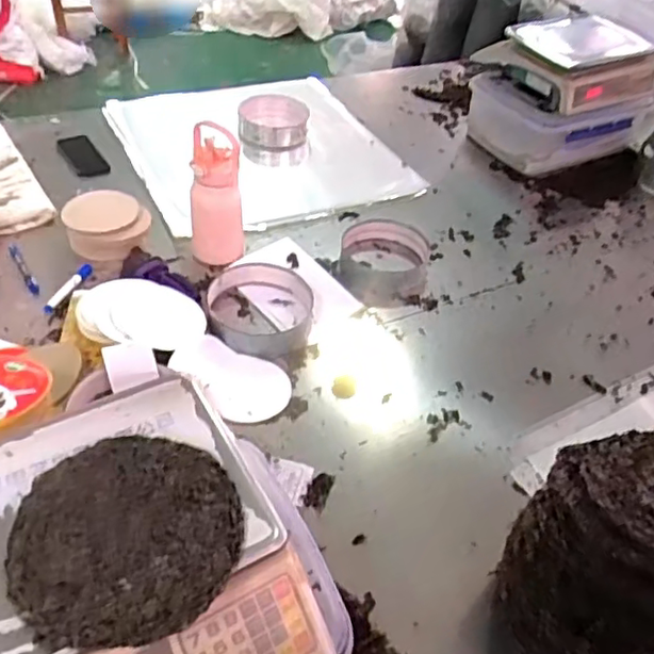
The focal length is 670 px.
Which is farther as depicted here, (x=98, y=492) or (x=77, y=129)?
(x=77, y=129)

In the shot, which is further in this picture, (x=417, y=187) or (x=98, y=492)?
(x=417, y=187)

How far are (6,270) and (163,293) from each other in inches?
12.22

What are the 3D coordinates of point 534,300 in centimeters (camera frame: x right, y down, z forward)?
(41.1, -5.2, 132.7)

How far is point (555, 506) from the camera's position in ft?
2.226

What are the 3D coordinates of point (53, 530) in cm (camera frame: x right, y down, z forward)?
(-23.1, 17.2, 56.7)

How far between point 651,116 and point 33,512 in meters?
1.707

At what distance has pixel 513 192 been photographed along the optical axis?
160.8 centimetres

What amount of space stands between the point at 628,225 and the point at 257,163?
887 millimetres

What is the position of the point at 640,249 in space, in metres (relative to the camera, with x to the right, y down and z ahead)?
(0.686, -0.169, 1.461)

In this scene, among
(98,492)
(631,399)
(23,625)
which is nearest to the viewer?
(23,625)

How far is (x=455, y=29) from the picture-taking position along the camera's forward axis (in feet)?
8.147

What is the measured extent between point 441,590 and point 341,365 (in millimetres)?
413

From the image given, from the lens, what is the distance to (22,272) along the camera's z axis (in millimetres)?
1226

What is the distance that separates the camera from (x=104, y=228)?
124.4 centimetres

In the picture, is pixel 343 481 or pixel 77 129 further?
pixel 77 129

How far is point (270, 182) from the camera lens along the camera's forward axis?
1.609 metres

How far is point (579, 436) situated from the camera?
1.067 m

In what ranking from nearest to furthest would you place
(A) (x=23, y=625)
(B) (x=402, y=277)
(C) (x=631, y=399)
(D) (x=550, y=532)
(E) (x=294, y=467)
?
(A) (x=23, y=625)
(D) (x=550, y=532)
(E) (x=294, y=467)
(C) (x=631, y=399)
(B) (x=402, y=277)

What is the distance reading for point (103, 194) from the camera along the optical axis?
126.0cm

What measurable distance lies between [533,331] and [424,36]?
176.9 centimetres

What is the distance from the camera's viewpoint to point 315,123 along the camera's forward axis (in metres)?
1.754

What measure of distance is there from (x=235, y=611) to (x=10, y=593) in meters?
0.185
